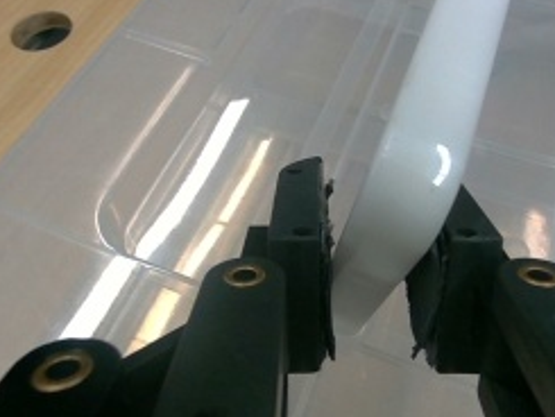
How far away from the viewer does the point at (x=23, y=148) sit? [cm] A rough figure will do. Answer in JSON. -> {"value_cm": 36}
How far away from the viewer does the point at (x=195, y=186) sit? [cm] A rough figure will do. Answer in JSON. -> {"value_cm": 34}
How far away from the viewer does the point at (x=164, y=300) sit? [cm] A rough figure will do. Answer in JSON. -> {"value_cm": 30}
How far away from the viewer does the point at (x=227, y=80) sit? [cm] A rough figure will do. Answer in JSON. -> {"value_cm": 39}
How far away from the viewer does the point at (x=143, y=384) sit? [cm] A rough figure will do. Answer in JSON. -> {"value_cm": 7}
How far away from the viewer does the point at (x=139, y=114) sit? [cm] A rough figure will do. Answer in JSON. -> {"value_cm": 37}
